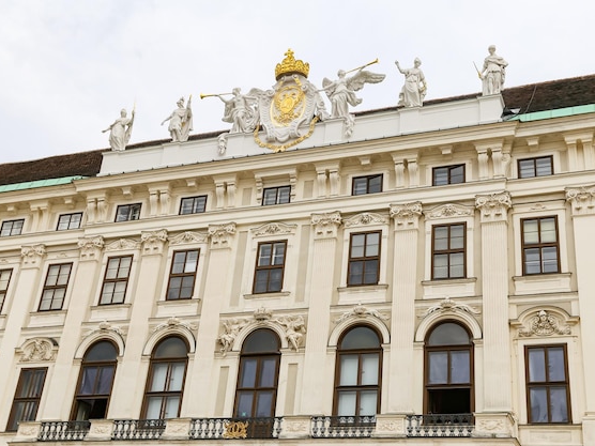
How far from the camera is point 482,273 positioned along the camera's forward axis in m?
24.7

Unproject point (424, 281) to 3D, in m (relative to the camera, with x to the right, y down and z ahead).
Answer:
(3.74, 1.74, 25.22)

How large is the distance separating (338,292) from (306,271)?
140 cm

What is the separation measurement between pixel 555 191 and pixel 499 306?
13.1 feet

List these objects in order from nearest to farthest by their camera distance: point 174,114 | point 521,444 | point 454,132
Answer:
point 521,444
point 454,132
point 174,114

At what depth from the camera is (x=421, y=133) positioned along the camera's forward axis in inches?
1060

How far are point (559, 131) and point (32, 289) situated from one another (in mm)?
18753

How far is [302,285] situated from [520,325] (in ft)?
22.4

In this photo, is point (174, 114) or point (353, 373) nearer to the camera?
point (353, 373)

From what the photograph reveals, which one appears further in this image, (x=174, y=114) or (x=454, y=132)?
(x=174, y=114)

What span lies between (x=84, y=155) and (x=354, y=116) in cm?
1410

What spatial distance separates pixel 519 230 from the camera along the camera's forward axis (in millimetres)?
25141

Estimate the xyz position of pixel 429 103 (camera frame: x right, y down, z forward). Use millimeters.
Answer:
(4610, -4181, 29812)

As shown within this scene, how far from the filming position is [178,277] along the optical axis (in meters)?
28.6

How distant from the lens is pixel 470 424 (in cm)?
2203

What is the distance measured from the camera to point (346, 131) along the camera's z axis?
1119 inches

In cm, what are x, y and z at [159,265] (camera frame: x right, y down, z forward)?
(-467, 145, 2903)

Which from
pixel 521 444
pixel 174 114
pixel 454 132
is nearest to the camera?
pixel 521 444

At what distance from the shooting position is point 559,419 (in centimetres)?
2217

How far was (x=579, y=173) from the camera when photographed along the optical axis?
82.4 feet

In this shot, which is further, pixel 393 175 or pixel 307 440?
pixel 393 175

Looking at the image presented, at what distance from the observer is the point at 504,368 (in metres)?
22.9

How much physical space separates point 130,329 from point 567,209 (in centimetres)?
1426
